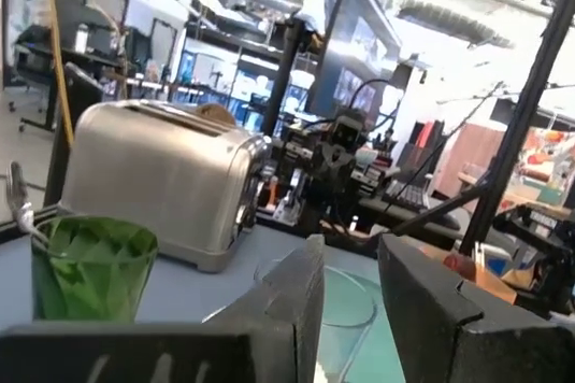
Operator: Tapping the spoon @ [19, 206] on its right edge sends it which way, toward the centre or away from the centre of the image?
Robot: away from the centre
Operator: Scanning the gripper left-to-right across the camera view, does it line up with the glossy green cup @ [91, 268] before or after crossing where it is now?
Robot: before
